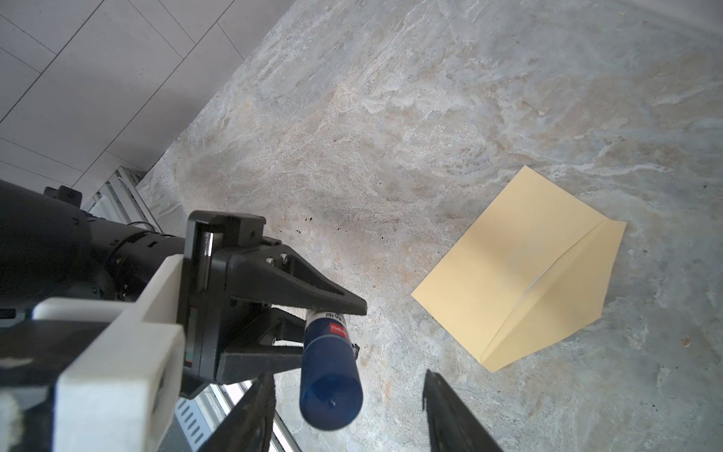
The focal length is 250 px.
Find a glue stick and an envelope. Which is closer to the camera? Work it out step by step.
Glue stick: pixel (330, 383), depth ≈ 9.7 cm
Envelope: pixel (508, 266), depth ≈ 31.8 cm
Depths: 9.7 < 31.8
Answer: glue stick
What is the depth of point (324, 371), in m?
0.10
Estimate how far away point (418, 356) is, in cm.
32.5
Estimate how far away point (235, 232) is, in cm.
15.3
